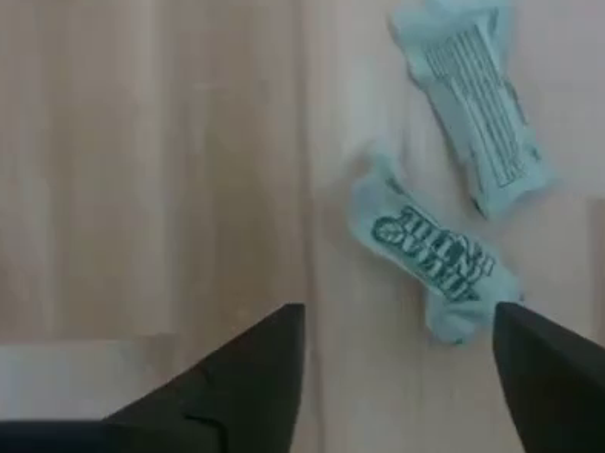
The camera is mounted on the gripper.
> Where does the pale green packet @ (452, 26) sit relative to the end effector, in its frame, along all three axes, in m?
right: 0.016 meters; up: 0.062 meters; forward: 0.049 meters
